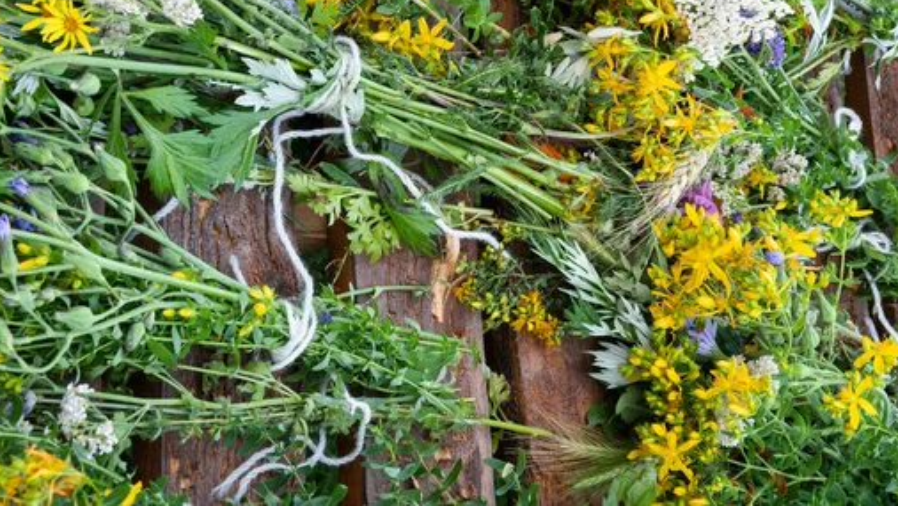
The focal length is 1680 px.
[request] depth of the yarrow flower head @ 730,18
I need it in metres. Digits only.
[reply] 0.948
